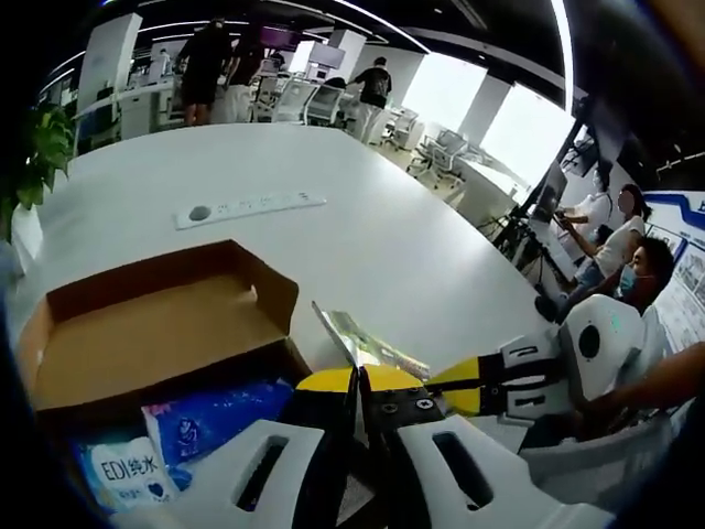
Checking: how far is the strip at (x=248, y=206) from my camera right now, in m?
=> 0.370
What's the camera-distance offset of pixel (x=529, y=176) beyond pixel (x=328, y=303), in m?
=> 3.143
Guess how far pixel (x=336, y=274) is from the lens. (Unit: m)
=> 0.333
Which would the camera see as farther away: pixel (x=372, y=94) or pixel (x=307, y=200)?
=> pixel (x=372, y=94)
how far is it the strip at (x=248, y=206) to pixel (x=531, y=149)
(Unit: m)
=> 5.001
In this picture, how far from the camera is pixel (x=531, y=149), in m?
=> 3.222
